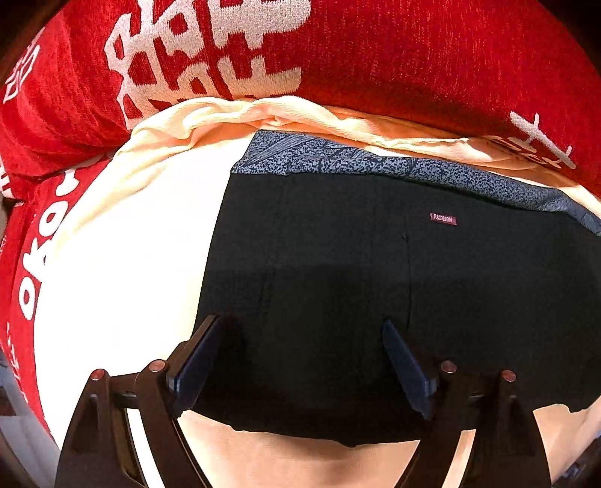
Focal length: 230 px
### The spot at <307, 172> and the black pants at <375, 282>: which is further from the camera?
spot at <307, 172>

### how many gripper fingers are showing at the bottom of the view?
two

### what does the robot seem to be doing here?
handling or folding clothing

### Determine whether the spot at <266, 168> is located at a distance greater than 0.078 m from the camera. Answer yes or no.
yes

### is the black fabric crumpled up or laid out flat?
laid out flat

